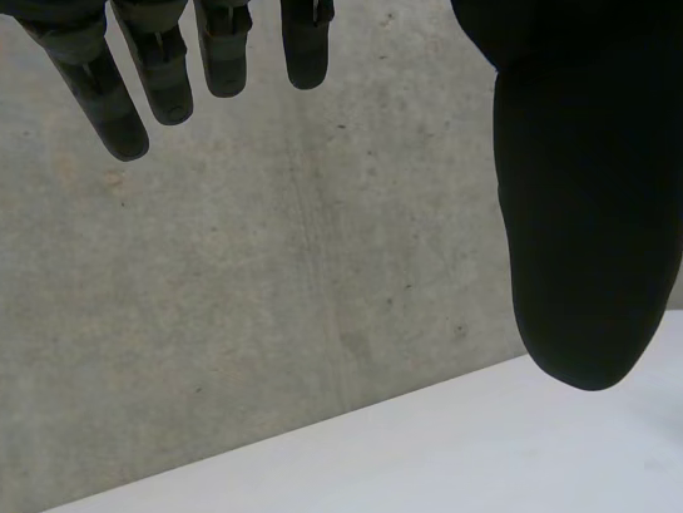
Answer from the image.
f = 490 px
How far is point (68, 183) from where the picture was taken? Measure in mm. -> Approx. 620mm
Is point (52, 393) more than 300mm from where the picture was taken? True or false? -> True
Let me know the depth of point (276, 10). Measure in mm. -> Approx. 696mm
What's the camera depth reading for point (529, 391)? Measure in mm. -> Approx. 696mm
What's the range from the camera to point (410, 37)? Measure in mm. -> Approx. 758mm
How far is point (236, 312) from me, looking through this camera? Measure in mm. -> Approx. 696mm
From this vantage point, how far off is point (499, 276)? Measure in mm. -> Approx. 828mm
